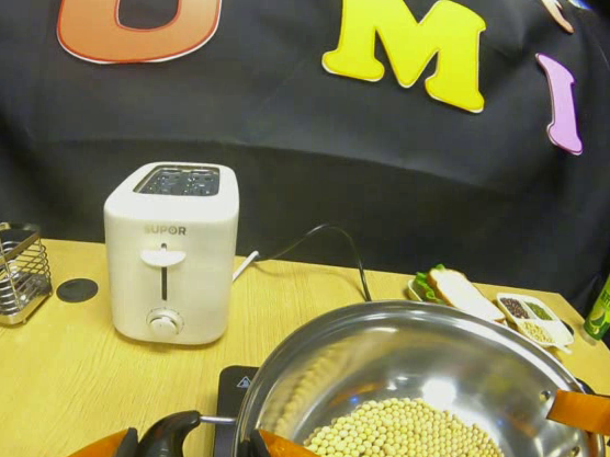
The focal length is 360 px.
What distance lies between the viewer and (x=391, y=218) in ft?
2.113

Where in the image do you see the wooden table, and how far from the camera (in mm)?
(20, 401), 174 mm

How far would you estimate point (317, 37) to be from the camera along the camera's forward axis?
0.519 m

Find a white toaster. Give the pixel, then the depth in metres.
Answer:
(170,253), 0.263 metres

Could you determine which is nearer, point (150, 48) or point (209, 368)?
point (209, 368)

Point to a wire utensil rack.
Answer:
(7, 272)

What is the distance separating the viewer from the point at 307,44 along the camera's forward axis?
0.519m

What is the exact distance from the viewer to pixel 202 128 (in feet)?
1.714

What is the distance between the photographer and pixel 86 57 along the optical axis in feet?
1.406

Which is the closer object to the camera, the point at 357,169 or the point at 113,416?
the point at 113,416

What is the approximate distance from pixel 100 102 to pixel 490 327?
0.599m

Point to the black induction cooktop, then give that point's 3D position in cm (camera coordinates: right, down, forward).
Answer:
(228, 401), at (-4.7, 13.5, 21.1)

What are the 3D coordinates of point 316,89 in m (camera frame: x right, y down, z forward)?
(0.034, -0.264, 0.549)

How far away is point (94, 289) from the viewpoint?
0.355m

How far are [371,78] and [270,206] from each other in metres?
0.325

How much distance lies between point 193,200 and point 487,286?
22.75 inches

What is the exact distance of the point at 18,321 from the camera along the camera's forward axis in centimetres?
25.3

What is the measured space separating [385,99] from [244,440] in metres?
0.620

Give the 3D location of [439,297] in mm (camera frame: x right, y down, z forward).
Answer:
(204, 104, 487)

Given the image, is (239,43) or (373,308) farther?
(239,43)

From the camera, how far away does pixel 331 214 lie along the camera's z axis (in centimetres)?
61.5

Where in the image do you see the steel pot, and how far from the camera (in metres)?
(448, 368), 0.231 metres
